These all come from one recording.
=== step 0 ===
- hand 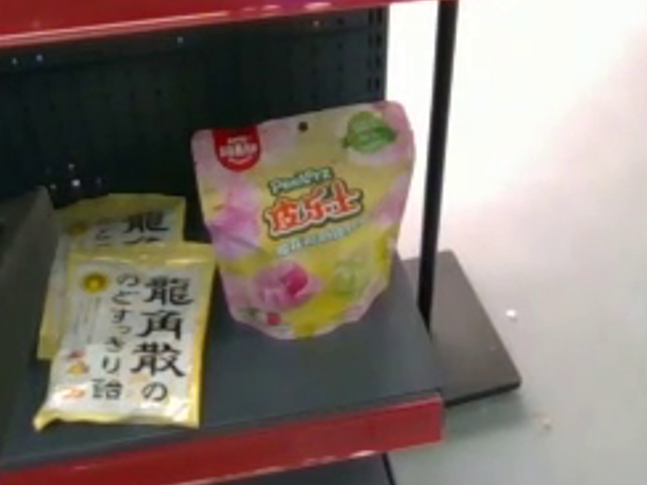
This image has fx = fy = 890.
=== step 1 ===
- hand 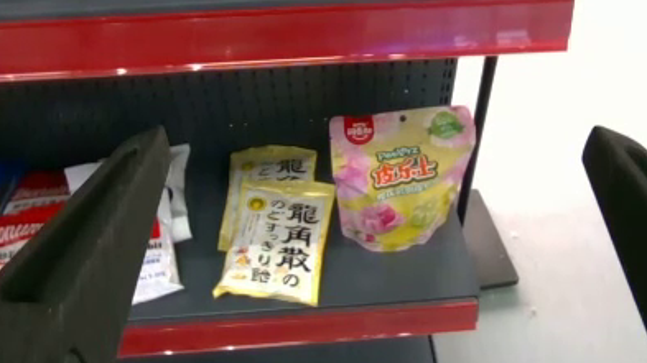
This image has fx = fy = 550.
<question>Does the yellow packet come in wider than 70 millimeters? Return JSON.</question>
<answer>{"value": true}</answer>
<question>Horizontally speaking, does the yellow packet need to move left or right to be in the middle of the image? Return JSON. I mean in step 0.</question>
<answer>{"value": "right"}</answer>
